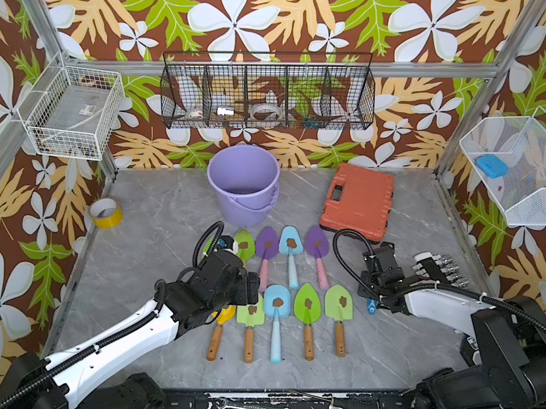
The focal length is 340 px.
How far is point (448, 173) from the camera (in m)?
1.229
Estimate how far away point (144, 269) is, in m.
0.988
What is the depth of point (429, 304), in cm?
60.8
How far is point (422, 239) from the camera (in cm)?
105.3
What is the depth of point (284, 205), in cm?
113.4
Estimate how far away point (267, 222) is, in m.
1.089
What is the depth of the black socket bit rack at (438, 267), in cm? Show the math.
Edges: (414, 260), (462, 274)
Real size ≈ 13.4 cm
Size in the image = sqrt((462 - 414)^2 + (274 - 260)^2) = 50 px
Distance = focal length * real size / size in the image = 340 * 13.4 / 50 = 91.1 cm
